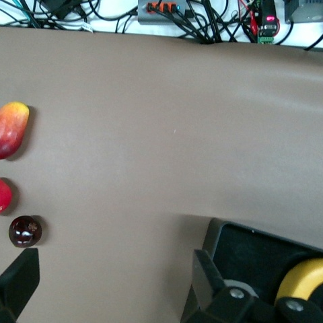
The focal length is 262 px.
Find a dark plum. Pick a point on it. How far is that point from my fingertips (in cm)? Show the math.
Where the fingertips would meet: at (115, 262), depth ≈ 16.4 cm
Dark plum: at (24, 231), depth ≈ 48.2 cm
Forward = object depth - fingertip depth = 48.2 - 16.4 = 31.8 cm
Right of the fingertips ≈ -19.0 cm
Down from the fingertips ≈ 6.2 cm
Total distance = √(forward² + right² + down²) = √(31.8² + (-19.0)² + 6.2²) = 37.6 cm
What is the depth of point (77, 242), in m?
0.523
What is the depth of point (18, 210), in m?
0.536
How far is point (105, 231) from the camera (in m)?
0.520
